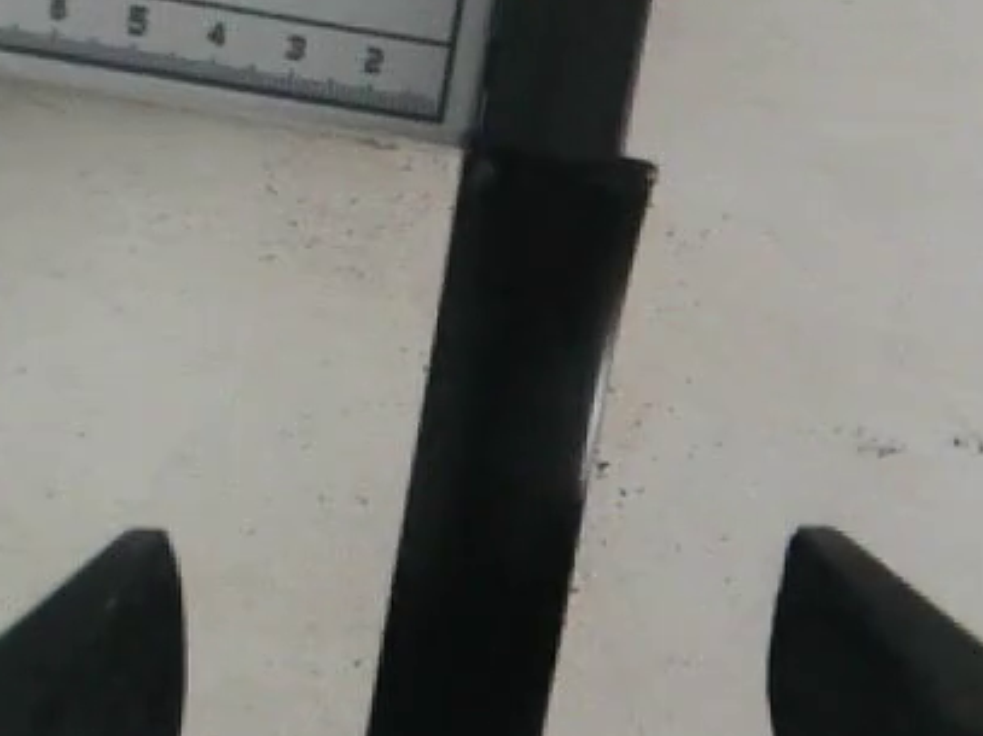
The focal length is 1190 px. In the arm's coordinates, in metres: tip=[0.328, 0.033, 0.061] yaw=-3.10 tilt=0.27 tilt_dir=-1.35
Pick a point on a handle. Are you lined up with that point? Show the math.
Handle: at (503, 565)
Spot straight below the gripper: (480, 607)
Offset right in the image ~ 0.002 m
Offset up in the image ~ 0.010 m
Image right, in the arm's axes = (cos(yaw), sin(yaw)) = (cos(-3.10), sin(-3.10)) = (-0.999, -0.042)
Image up, in the arm's axes = (-sin(yaw), cos(yaw)) = (0.042, -0.999)
Move = offset right * image right + offset up * image up = 0.002 * (-0.999, -0.042) + 0.010 * (0.042, -0.999) = (-0.002, -0.010) m
Goal = tip + move = (0.328, 0.033) + (-0.002, -0.010) = (0.326, 0.023) m
Distance to move = sqrt((-0.002)**2 + (-0.010)**2) = 0.010 m
Lined up (within 0.02 m)? 0.010 < 0.02, so yes
